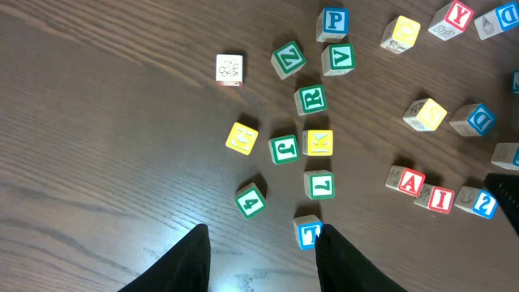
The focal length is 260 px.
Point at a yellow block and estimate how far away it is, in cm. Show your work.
Location: (240, 140)
Endpoints: (236, 151), (247, 127)
Size in pixels = √((247 - 236)² + (151 - 127)²) = 26 px
Actual size ≈ 3.0 cm
Distance = focal length × actual size / size in pixels = 260 × 3.0 / 26 = 30.0 cm
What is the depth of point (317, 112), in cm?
33.9
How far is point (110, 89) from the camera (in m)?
0.323
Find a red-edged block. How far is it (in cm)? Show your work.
Location: (413, 178)
Endpoints: (407, 193), (416, 171)
Size in pixels = √((416 - 407)² + (193 - 171)²) = 24 px
Actual size ≈ 2.9 cm
Distance = focal length × actual size / size in pixels = 260 × 2.9 / 24 = 31.4 cm
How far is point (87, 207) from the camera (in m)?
0.325
